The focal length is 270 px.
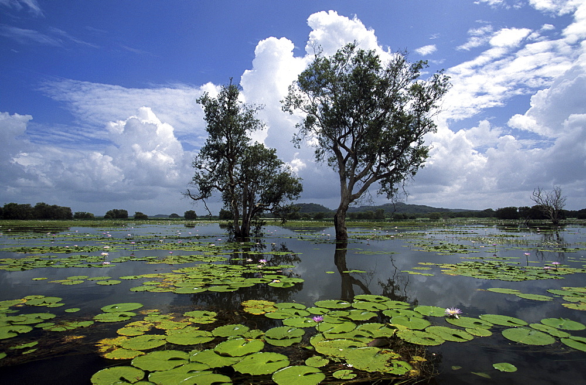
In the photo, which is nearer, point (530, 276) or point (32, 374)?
point (32, 374)

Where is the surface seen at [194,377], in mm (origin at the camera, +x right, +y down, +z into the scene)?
(-888, 1666, 2422)

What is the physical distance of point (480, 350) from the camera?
3207mm

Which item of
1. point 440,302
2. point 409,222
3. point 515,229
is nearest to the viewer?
point 440,302

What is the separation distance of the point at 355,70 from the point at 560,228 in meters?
29.9

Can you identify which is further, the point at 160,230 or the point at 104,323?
the point at 160,230

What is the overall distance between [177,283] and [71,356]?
11.3ft

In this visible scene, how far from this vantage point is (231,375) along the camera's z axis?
2.58m

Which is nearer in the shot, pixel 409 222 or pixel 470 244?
pixel 470 244

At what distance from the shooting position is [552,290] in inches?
226

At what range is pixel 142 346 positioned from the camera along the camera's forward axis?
3.13 metres

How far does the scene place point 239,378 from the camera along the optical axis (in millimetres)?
2537

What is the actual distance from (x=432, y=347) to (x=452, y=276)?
15.9 ft

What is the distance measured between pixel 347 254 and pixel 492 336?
27.4ft

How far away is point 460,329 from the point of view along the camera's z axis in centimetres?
379

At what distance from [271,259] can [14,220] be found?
208ft

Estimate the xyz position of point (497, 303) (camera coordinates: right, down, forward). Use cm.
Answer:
(382, 207, 502)

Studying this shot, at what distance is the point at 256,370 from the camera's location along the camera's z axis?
8.46 feet

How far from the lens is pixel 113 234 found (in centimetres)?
2223

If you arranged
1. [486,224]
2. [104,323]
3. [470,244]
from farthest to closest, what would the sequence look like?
[486,224] > [470,244] > [104,323]

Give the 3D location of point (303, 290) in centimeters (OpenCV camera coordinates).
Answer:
(24, 216, 592)

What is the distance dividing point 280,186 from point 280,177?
659 mm

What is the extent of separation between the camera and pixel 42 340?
3338mm
